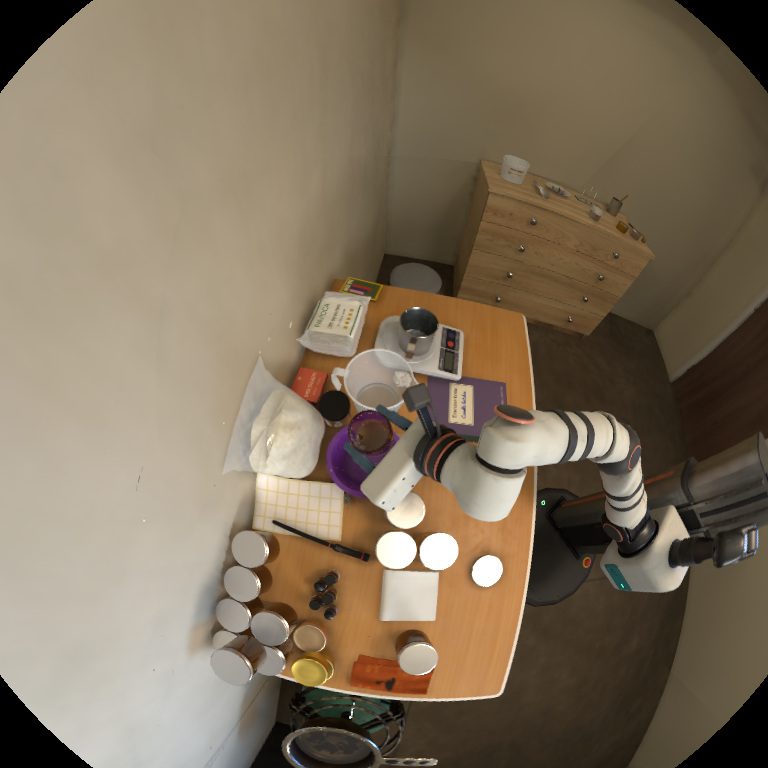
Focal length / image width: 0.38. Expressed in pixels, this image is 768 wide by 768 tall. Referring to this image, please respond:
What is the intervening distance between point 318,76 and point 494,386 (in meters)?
0.809

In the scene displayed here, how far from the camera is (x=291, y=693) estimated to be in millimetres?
702

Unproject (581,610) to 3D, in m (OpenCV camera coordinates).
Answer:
(0.990, 1.135, 0.895)

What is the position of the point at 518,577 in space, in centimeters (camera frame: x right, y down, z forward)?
(28.4, 40.9, 47.3)

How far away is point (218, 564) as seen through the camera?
38.1 cm

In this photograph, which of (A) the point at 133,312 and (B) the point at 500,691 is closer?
(A) the point at 133,312

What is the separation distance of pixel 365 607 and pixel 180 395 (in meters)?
0.492

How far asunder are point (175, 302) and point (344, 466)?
0.442 meters

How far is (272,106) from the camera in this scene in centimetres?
26.5

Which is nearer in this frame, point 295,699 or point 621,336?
point 295,699

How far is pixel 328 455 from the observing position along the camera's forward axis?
54.1 centimetres

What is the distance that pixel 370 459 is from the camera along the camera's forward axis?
589mm

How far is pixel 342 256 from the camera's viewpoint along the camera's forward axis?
0.883 meters

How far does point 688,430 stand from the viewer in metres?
1.310

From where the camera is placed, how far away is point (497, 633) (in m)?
0.413

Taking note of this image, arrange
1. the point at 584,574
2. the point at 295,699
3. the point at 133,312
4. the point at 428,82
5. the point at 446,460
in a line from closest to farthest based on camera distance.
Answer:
the point at 133,312, the point at 446,460, the point at 295,699, the point at 584,574, the point at 428,82

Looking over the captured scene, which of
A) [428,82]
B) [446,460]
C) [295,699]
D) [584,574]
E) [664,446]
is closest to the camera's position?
[446,460]

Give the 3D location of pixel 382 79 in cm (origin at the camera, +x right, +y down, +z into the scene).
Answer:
(-0.6, -119.2, 68.7)

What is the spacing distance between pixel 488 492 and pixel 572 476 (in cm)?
136.7

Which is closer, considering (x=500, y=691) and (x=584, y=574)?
(x=500, y=691)

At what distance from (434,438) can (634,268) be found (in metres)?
1.642

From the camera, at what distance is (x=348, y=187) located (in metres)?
0.746

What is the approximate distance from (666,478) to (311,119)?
1.121 metres
